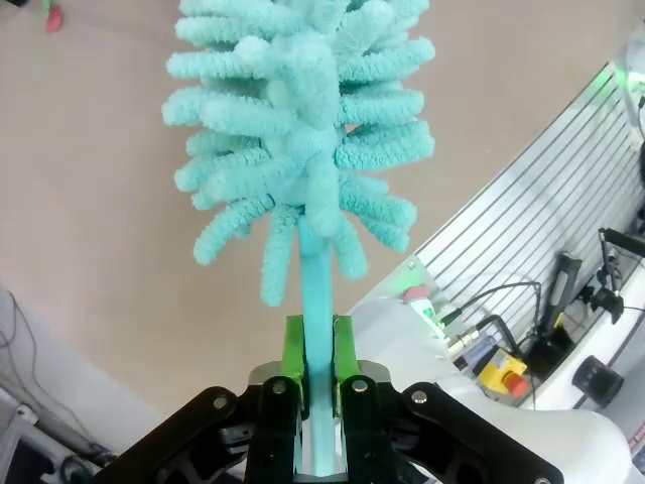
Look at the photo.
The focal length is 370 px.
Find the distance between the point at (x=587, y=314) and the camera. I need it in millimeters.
659

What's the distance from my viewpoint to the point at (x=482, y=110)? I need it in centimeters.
31

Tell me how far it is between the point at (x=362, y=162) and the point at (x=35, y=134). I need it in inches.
11

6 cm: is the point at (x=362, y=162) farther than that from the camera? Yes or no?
yes

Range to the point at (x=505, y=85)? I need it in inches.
12

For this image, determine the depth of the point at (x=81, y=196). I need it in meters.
0.24

